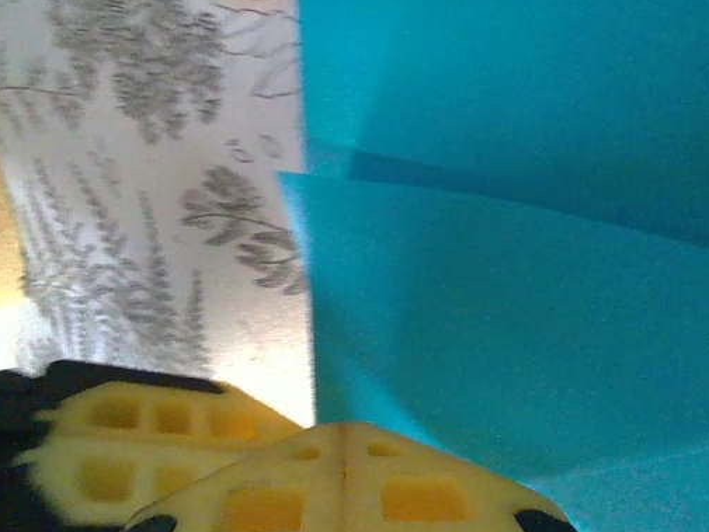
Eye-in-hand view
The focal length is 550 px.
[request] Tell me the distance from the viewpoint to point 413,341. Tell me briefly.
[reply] Close to 9.6 cm.
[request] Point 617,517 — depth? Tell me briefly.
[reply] Estimated at 8.0 cm.
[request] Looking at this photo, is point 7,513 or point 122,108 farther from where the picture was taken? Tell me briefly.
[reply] Point 122,108 lies farther out.
